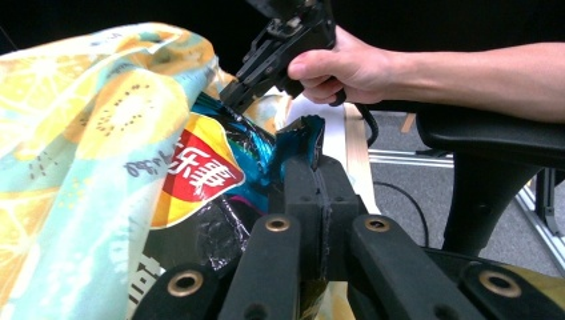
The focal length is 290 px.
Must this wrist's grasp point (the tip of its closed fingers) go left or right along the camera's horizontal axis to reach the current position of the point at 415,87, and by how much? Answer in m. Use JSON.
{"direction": "right", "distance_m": 0.124}

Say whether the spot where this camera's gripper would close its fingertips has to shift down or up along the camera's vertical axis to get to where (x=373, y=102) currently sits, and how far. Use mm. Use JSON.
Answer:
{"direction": "up", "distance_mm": 70}

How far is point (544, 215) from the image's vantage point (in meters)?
0.97

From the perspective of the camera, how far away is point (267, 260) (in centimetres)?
6.1

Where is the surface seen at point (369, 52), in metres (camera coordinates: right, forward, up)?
(0.081, 0.270, 0.101)

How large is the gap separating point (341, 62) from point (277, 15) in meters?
0.07

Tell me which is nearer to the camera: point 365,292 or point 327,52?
point 365,292

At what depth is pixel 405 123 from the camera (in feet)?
4.70

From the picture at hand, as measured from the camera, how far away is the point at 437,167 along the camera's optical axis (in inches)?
47.75

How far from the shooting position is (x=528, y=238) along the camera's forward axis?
0.97 meters

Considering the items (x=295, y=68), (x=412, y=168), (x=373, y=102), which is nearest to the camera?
(x=295, y=68)

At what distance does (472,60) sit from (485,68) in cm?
1.5

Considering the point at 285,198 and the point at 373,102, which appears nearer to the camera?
the point at 285,198

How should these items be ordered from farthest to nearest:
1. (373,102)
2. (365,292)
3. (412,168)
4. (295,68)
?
1. (412,168)
2. (373,102)
3. (295,68)
4. (365,292)

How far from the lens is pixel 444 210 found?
105.6cm

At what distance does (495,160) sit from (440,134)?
3.51 inches

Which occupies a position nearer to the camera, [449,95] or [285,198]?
[285,198]

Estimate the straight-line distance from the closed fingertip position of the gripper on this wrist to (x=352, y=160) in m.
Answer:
0.20

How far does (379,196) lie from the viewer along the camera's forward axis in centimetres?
111.1

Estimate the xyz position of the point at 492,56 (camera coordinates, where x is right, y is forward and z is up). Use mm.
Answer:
(209, 286, 103)

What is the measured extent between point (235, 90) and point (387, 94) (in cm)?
15.5

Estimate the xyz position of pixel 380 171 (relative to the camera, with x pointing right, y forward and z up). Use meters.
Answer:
(0.404, 1.198, -0.046)

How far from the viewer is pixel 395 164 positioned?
1223 mm

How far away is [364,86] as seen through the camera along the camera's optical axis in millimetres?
274

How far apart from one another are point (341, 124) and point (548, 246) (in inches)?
40.48

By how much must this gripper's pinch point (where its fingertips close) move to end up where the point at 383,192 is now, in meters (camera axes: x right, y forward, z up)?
(0.380, 1.010, -0.118)

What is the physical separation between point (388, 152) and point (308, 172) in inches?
49.34
